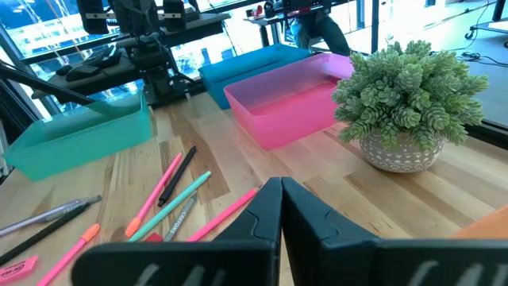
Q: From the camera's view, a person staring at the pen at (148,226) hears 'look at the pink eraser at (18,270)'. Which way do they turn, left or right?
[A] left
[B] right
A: A
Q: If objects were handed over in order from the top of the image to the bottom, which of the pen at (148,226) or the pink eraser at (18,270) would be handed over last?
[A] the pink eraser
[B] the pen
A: A
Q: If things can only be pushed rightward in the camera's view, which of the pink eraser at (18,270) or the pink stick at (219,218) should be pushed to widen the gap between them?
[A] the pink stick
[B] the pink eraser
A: A
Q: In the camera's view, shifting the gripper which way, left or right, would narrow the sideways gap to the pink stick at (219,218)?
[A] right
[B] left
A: B
